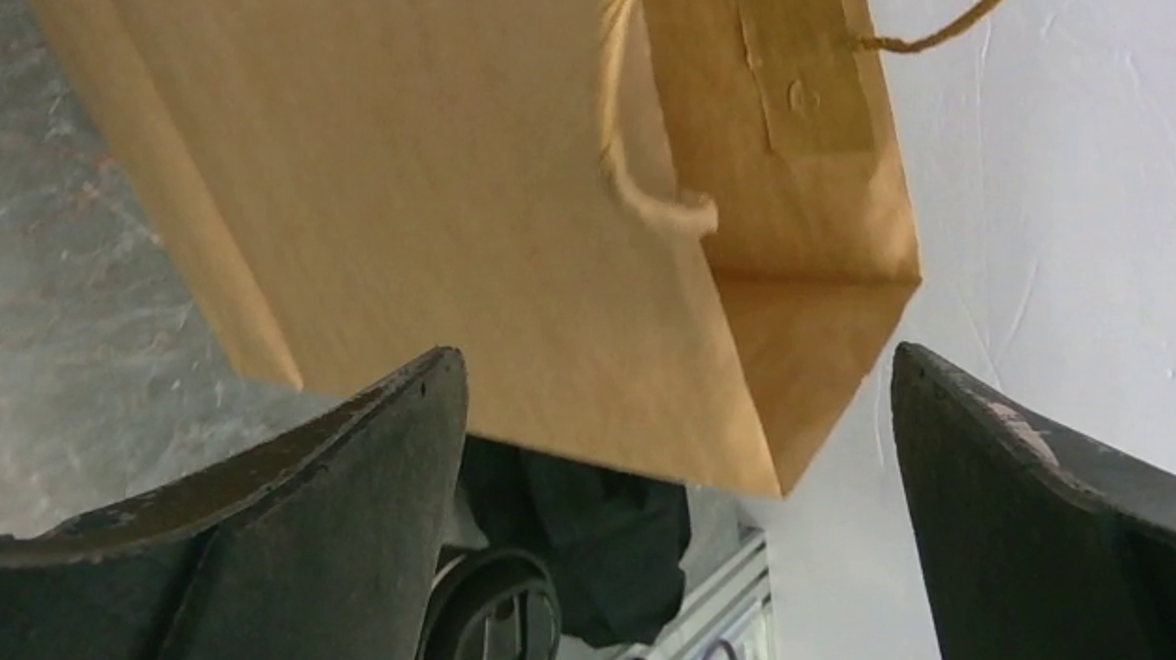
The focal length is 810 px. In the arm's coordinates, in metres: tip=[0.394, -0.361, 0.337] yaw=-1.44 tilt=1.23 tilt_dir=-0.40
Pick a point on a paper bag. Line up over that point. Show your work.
Paper bag: at (653, 342)
Going straight down, the gripper lands at: (47, 344)
Gap right in the image ≈ 0.048 m
Gap up in the image ≈ 0.002 m
Image right, in the arm's axes = (cos(yaw), sin(yaw)) = (cos(-1.44), sin(-1.44)) = (0.130, -0.991)
Image up, in the arm's axes = (-sin(yaw), cos(yaw)) = (0.991, 0.130)
Move = gap right * image right + gap up * image up = 0.048 * (0.130, -0.991) + 0.002 * (0.991, 0.130) = (0.008, -0.047) m
Goal = tip + move = (0.394, -0.361) + (0.008, -0.047) = (0.402, -0.408) m
Length of the move = sqrt(0.008^2 + (-0.047)^2) = 0.048 m
Lined up before the move (within 0.02 m)? 0.048 >= 0.02, so no
